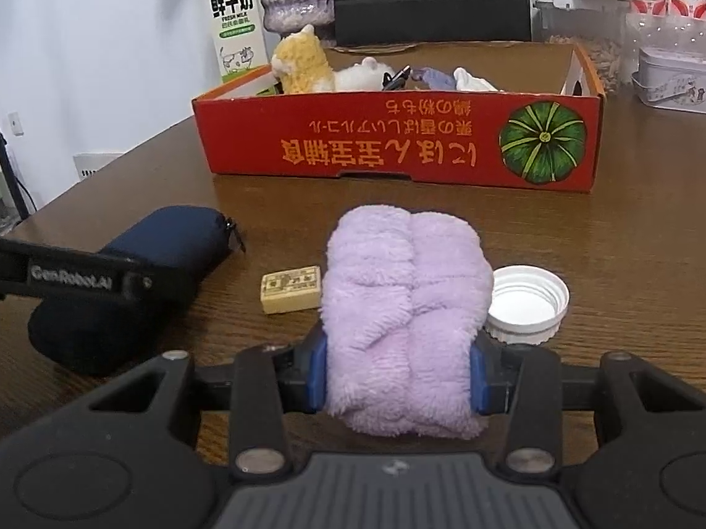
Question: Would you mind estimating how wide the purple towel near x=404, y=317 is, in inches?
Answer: 1.7

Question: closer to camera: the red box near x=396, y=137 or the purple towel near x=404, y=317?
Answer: purple towel

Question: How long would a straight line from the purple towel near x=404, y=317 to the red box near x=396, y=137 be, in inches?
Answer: 8.5

